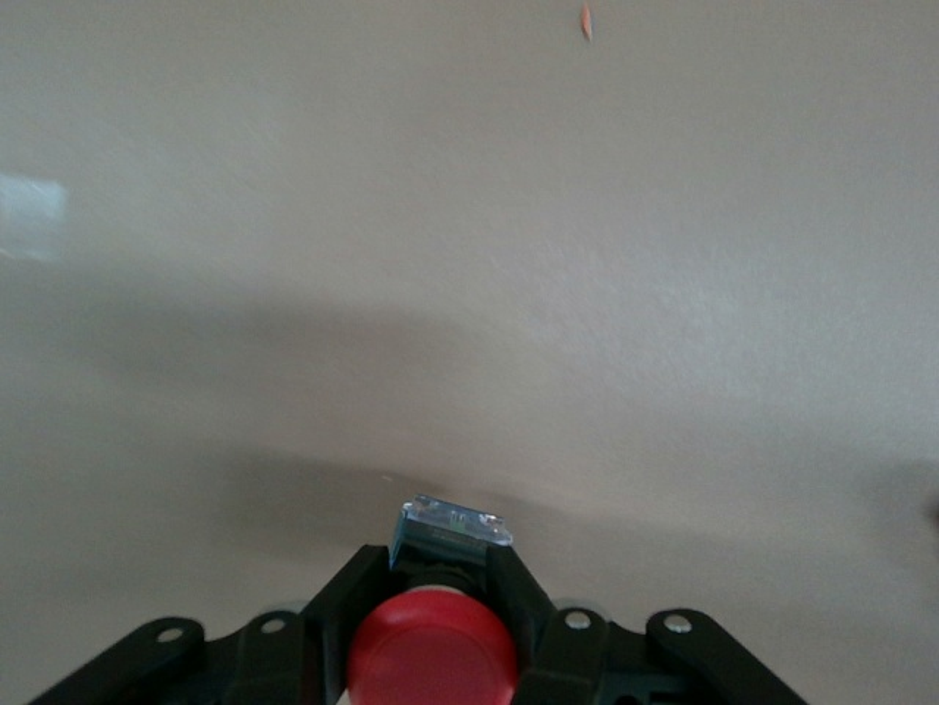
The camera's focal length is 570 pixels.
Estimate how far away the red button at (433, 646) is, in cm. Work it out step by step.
Physical size ≈ 3.1 cm
Edges: (352, 646), (514, 646)
Size in pixels = 514 − 352 = 162 px
Depth = focal length × physical size ÷ size in pixels = 570 × 3.1 ÷ 162 = 10.9 cm
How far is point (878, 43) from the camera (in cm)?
23.1
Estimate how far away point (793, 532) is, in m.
0.247
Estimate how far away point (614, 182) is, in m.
0.231
